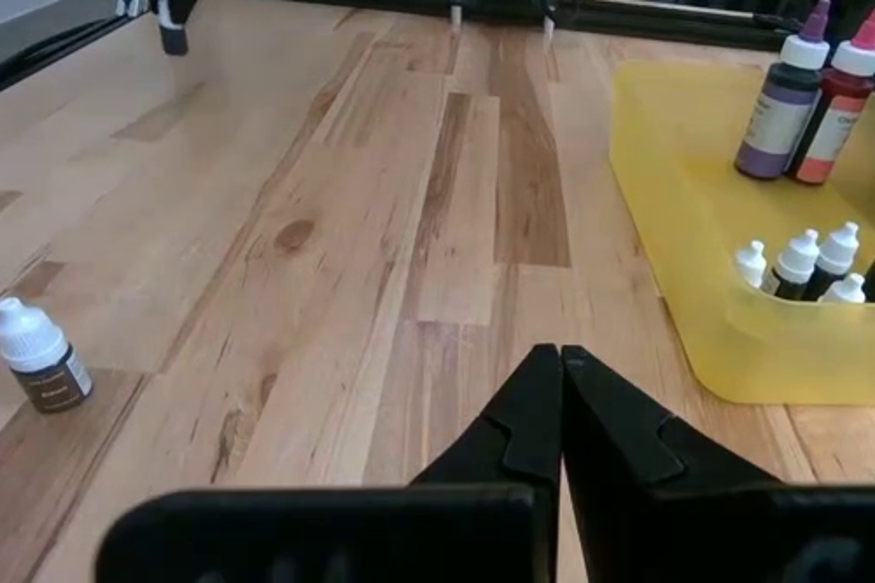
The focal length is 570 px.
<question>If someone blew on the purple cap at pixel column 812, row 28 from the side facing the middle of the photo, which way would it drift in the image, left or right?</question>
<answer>right</answer>
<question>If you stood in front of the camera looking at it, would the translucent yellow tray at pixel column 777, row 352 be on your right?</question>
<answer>no</answer>
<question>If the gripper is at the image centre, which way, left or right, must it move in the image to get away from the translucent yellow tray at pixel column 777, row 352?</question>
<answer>left</answer>
